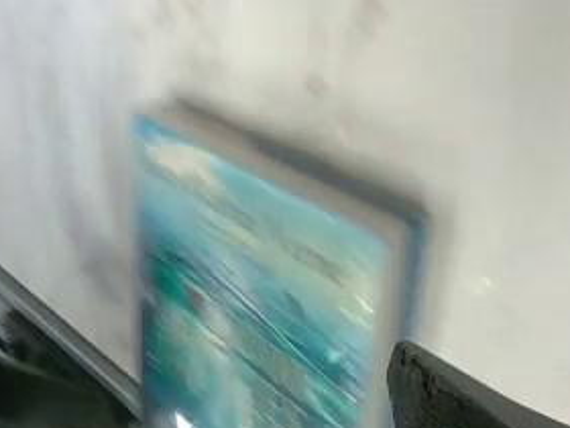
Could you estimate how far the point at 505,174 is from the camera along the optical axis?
0.770 feet

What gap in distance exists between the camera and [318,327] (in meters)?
0.27

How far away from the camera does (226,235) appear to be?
0.31 m

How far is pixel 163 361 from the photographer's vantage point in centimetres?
36.9

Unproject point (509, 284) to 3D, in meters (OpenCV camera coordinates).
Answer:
(0.064, 0.021, 0.242)

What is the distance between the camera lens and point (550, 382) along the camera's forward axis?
0.782ft

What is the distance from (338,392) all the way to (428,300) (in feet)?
0.14

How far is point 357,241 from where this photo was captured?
0.25 meters

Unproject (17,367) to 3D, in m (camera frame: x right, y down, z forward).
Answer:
(-0.147, 0.084, 0.418)

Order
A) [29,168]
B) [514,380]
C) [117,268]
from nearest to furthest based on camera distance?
1. [514,380]
2. [117,268]
3. [29,168]

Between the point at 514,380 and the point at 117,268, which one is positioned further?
the point at 117,268

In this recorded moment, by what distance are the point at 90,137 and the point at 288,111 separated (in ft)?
0.59

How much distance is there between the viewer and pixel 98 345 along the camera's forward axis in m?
0.51

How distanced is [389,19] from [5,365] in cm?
28.4

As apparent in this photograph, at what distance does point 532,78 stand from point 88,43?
0.27m

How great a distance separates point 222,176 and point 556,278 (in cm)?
12.5

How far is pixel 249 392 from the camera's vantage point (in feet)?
1.04

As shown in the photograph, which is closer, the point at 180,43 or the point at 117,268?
the point at 180,43

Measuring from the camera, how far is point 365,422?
271 mm

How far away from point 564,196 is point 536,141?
0.054 feet

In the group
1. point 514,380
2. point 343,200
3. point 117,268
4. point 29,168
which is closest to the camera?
point 514,380

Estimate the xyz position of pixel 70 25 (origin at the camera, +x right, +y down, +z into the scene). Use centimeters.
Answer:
(-11.9, -10.5, 43.3)

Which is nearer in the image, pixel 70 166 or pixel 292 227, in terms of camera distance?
pixel 292 227
